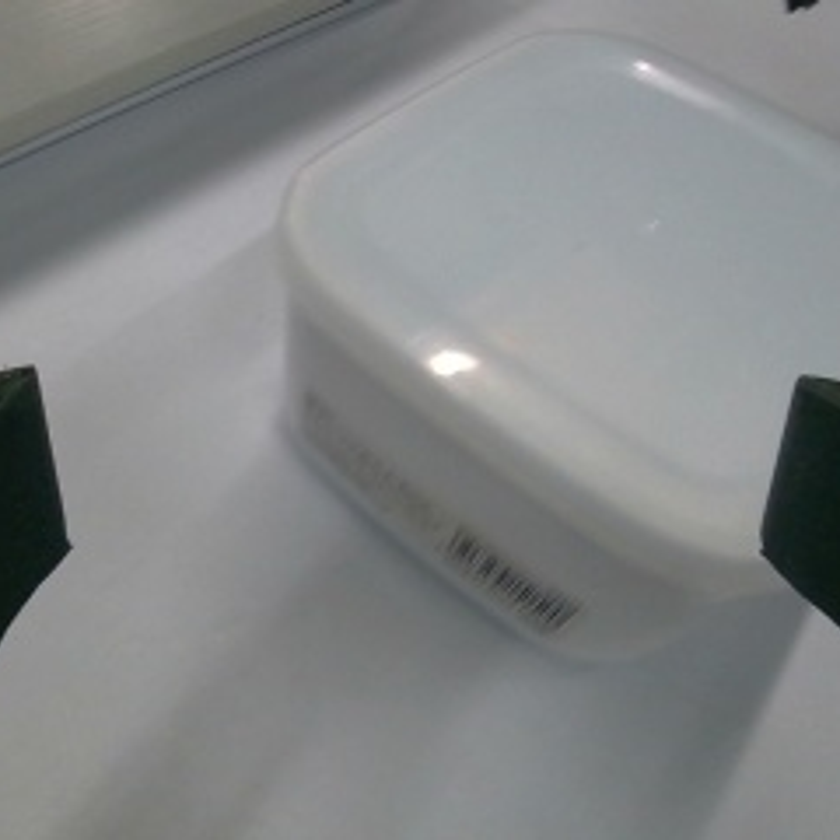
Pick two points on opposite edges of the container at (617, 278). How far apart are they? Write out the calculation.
Actual size ≈ 12.7 cm
Edges: (421, 556), (743, 98)
Size in pixels = √((743 − 421)² + (556 − 98)²) = 560 px
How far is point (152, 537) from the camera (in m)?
0.17
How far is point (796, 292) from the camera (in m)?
0.15
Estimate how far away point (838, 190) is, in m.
0.16
